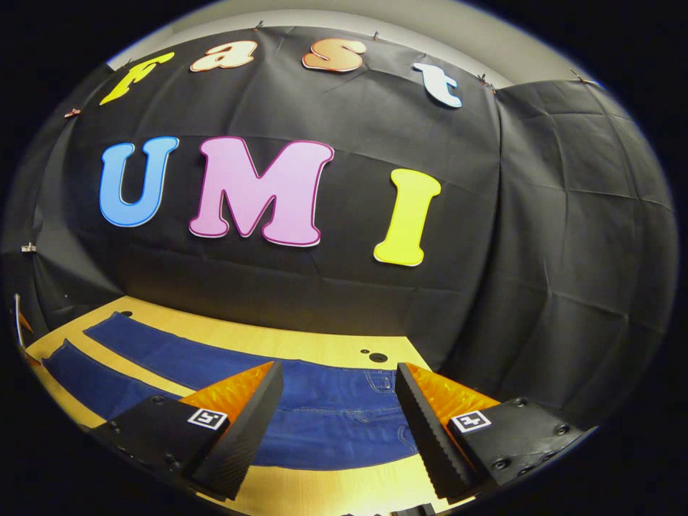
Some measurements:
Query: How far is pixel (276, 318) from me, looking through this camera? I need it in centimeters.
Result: 60.9
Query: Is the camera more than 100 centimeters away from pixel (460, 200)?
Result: No.
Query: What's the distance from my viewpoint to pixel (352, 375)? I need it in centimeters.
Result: 47.7
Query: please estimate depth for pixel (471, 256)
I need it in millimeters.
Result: 713
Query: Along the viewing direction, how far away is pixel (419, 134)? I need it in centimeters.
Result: 57.3
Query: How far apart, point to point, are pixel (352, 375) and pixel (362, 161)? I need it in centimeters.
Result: 60.3
